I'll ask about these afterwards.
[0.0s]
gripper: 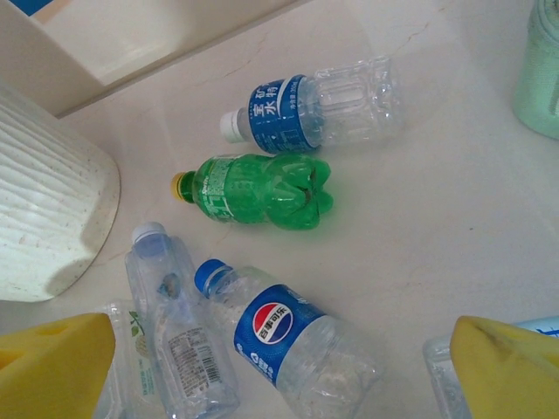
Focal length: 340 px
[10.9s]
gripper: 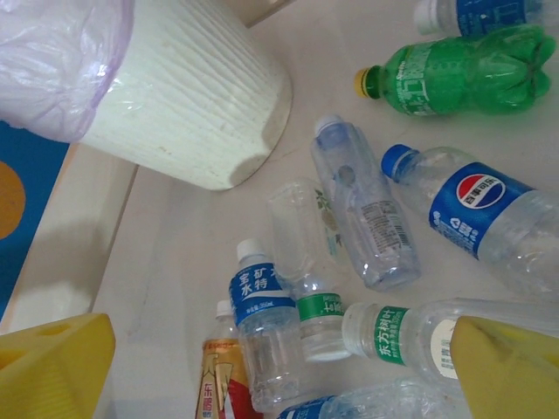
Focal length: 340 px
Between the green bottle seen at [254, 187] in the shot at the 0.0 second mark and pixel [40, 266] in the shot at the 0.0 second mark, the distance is 27 centimeters.
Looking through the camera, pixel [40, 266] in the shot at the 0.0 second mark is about 36 centimeters away.
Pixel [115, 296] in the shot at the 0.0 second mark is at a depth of 37 centimeters.
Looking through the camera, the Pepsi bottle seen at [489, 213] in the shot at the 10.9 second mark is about 21 centimeters away.
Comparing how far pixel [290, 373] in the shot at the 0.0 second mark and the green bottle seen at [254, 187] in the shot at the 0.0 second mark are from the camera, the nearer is pixel [290, 373] in the shot at the 0.0 second mark.
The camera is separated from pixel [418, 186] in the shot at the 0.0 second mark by 26 centimeters.
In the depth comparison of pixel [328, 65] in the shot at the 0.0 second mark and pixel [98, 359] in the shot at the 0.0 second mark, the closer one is pixel [98, 359] in the shot at the 0.0 second mark.
